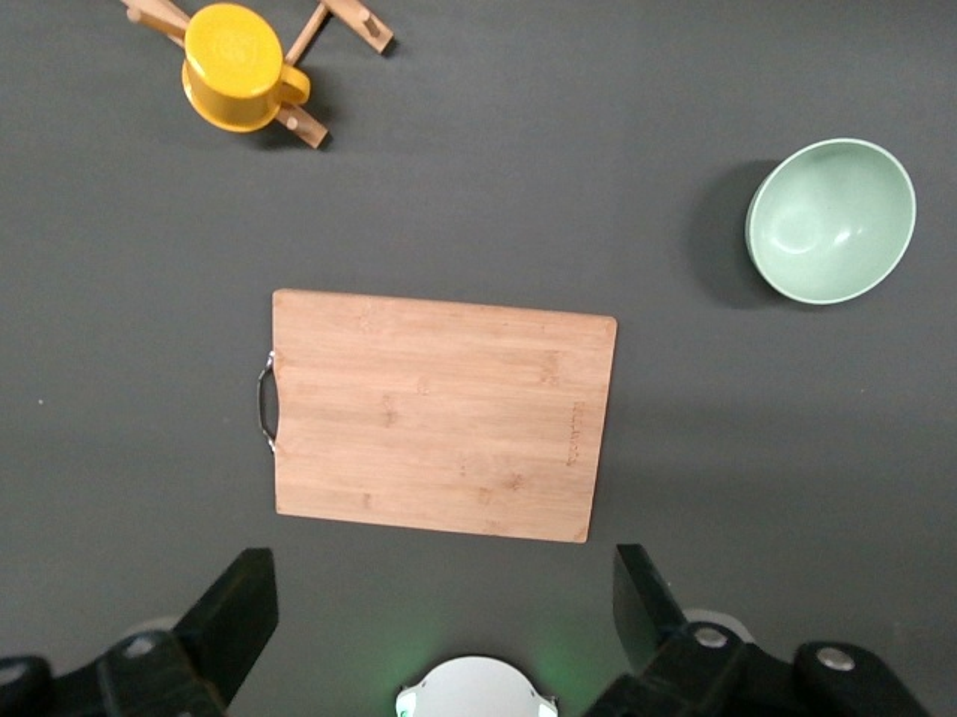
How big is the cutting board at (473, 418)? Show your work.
Actual size ~ 32.4 cm
Edges: (279, 401), (602, 430)
Apparent size = sqrt((602 - 279)**2 + (430 - 401)**2) = 324 px
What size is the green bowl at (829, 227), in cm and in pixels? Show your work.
Actual size ~ 13.0 cm
Edges: (777, 166), (885, 274)
Apparent size = sqrt((885 - 777)**2 + (274 - 166)**2) = 153 px
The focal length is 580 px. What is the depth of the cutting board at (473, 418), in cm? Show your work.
Distance = focal length * actual size / apparent size = 580 * 32.4 / 324 = 58.0 cm
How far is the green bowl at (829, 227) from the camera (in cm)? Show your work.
Distance = focal length * actual size / apparent size = 580 * 13.0 / 153 = 49.3 cm
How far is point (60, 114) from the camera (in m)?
0.536
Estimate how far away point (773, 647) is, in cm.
63.9
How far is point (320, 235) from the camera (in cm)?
55.2
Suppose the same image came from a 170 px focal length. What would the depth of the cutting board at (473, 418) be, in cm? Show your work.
Distance = focal length * actual size / apparent size = 170 * 32.4 / 324 = 17.0 cm
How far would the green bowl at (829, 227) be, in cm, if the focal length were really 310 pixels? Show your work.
Distance = focal length * actual size / apparent size = 310 * 13.0 / 153 = 26.3 cm
